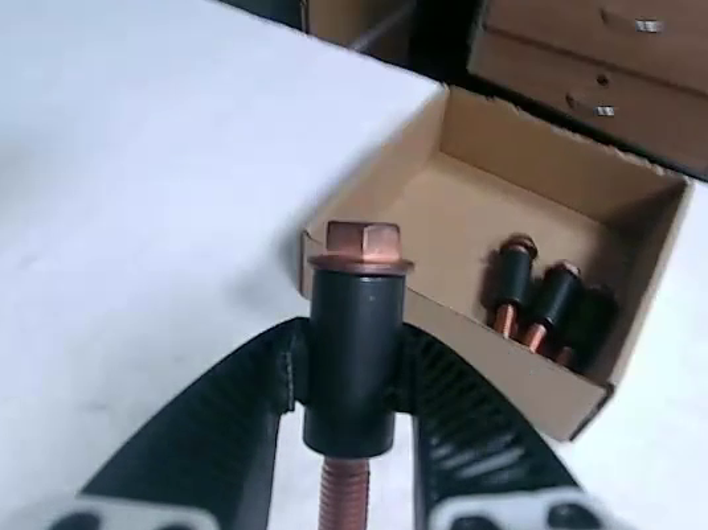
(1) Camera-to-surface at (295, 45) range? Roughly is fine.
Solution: 20 in
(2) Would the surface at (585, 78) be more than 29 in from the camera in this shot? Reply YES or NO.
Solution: YES
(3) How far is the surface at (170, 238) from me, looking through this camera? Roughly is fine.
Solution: 14 in
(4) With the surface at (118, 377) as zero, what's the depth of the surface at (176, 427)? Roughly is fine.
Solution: -8 in
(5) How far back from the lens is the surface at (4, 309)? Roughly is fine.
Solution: 12 in
